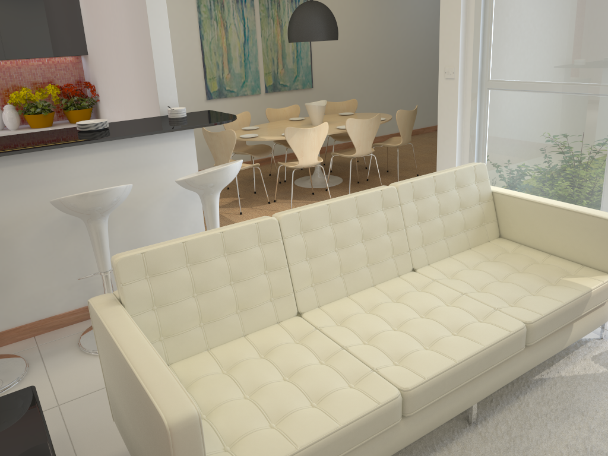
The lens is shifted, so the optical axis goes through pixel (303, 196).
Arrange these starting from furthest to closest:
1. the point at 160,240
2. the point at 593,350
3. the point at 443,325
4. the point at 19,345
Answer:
the point at 160,240
the point at 19,345
the point at 593,350
the point at 443,325

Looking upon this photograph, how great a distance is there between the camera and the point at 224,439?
1.82m

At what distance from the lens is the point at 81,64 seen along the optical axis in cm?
606

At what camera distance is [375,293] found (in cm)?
275

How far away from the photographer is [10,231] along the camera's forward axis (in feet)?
10.4

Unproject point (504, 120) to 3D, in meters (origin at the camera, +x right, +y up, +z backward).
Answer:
(1.89, 0.72, -4.95)

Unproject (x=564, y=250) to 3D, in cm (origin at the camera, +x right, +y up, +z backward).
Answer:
(151, -31, -304)

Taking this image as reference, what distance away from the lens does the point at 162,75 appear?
4127mm

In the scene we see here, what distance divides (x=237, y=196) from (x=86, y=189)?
2.90 m

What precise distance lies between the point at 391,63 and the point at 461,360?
7.17 m

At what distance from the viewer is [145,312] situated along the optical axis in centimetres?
220

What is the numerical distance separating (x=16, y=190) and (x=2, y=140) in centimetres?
48

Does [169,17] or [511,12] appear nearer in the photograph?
[511,12]

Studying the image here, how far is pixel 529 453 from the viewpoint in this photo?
7.33 feet

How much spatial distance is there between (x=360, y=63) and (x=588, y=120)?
452 cm

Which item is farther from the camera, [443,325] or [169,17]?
[169,17]

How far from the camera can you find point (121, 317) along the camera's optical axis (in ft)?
6.69

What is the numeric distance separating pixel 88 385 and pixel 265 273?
1.24 metres

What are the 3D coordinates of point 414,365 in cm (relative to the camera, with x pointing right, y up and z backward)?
(45, -69, -216)

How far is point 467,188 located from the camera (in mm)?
3261

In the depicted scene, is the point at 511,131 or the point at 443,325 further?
the point at 511,131

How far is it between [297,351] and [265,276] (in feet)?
1.30

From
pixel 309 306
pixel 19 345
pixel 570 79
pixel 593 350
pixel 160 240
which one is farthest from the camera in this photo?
pixel 570 79
